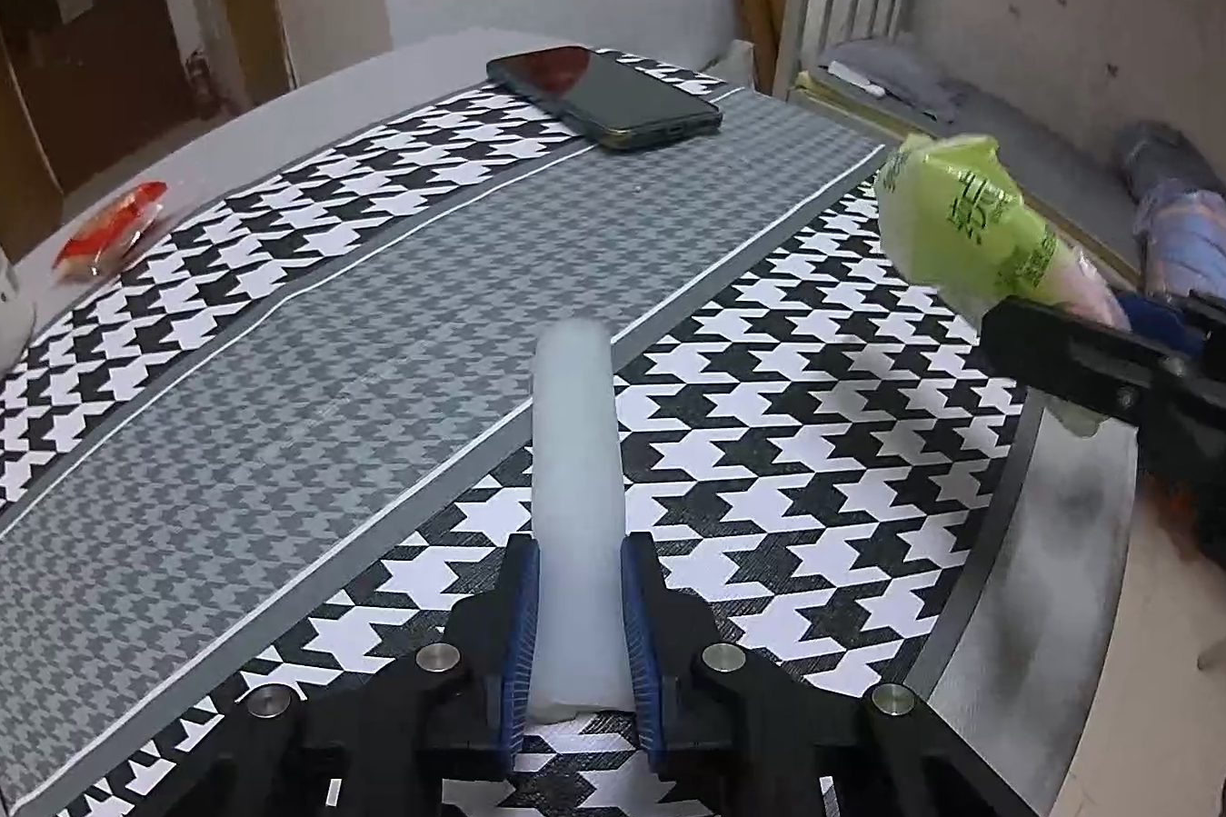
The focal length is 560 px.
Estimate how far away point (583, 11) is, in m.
1.311
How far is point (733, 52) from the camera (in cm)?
167.6
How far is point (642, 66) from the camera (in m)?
0.354
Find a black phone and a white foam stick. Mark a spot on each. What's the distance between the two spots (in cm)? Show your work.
Black phone: at (606, 99), depth ≈ 28.0 cm
White foam stick: at (581, 657), depth ≈ 11.0 cm
Offset across the image ≈ 22.5 cm
Depth offset = 28.0 - 11.0 = 17.0 cm
Straight-line distance = √(offset across the image² + depth offset²) = √(22.5² + 17.0²) = 28.2 cm
